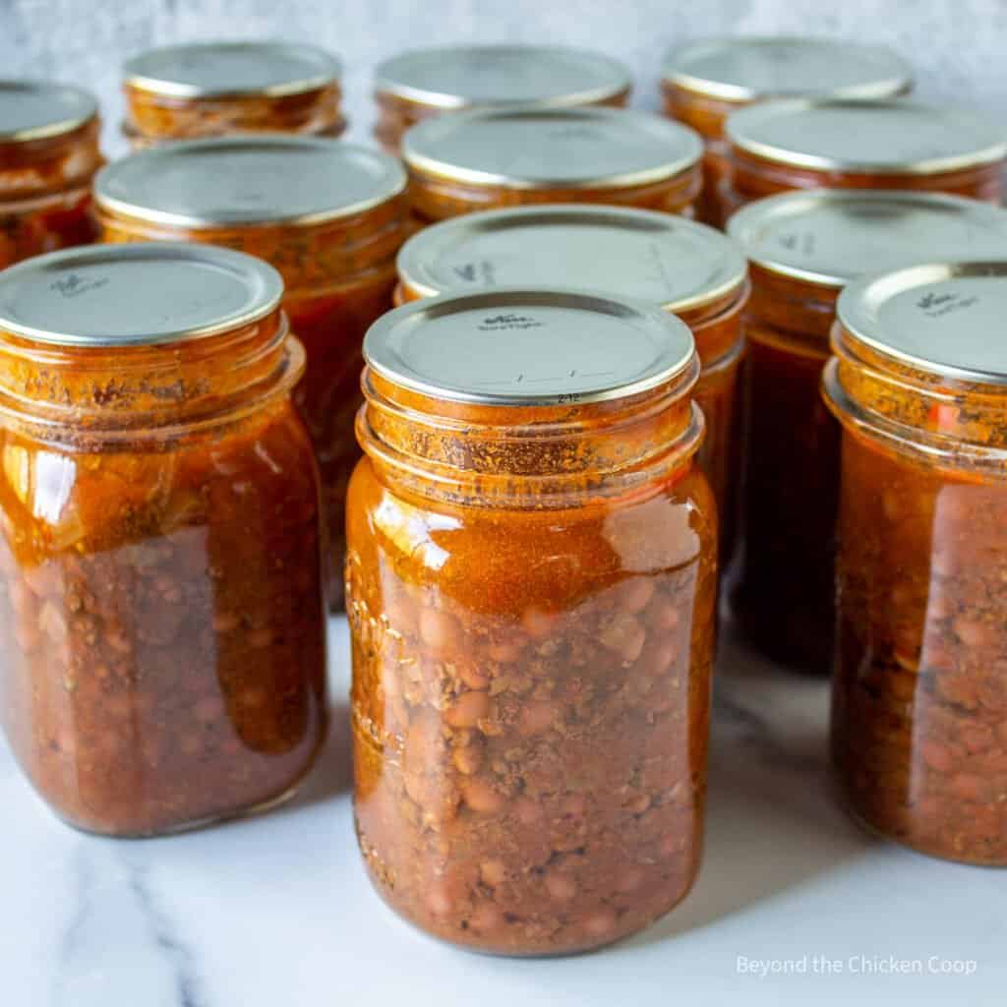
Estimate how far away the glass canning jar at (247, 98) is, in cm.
65.3
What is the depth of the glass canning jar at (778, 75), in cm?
68.9
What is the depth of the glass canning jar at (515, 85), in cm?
68.6
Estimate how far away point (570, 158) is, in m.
0.587
